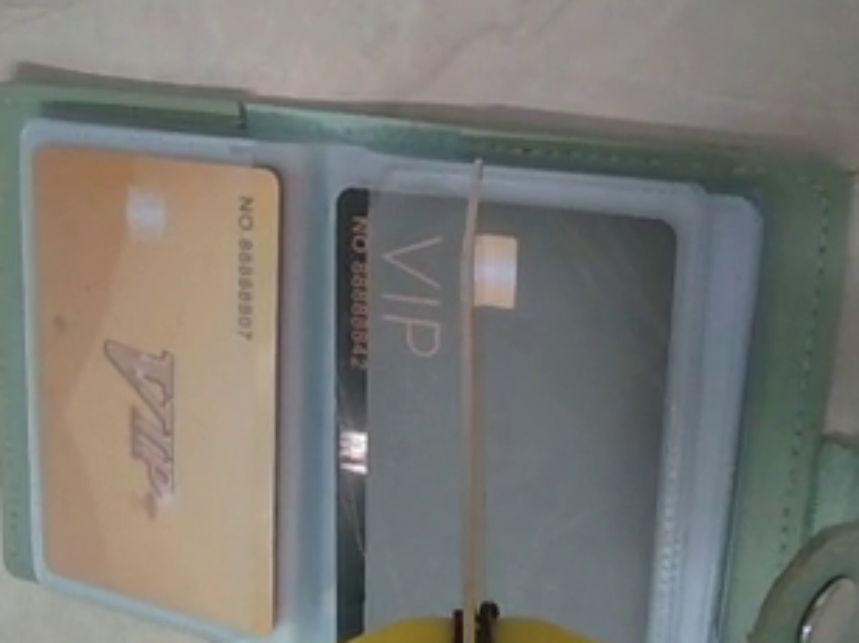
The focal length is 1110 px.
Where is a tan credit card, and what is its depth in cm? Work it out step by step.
Location: (158, 248)
Edge pixels: (155, 155), (155, 605)
Apparent span = 605 - 155 = 450 px
Actual span ≈ 8.6 cm
Distance = focal length * actual span / apparent span = 1110 * 8.6 / 450 = 21.2 cm
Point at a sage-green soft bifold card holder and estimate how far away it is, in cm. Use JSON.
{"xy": [237, 276], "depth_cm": 19.0}
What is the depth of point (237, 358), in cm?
19.3
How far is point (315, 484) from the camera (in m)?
0.192
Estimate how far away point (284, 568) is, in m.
0.197
